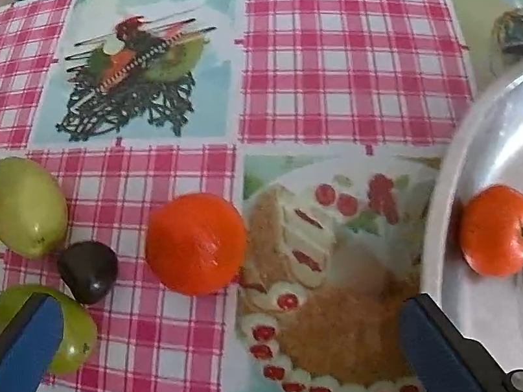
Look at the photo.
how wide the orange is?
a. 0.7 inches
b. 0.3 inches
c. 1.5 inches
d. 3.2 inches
c

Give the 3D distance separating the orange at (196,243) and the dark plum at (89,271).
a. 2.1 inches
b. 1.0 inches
a

